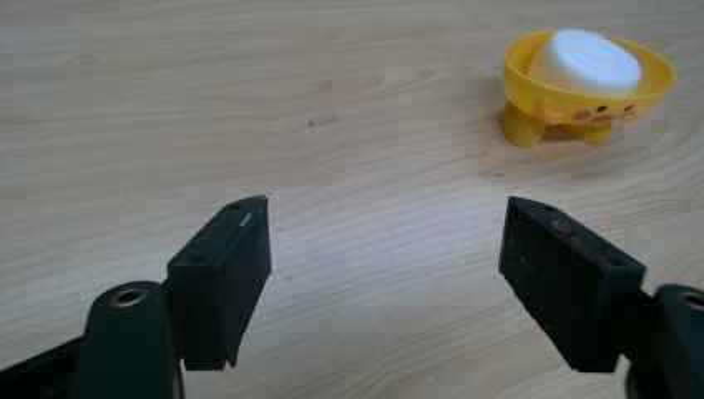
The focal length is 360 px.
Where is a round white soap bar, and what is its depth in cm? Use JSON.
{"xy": [583, 64], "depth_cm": 23.0}
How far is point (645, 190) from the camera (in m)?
0.261
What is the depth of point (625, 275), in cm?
6.6
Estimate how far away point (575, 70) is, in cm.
22.8
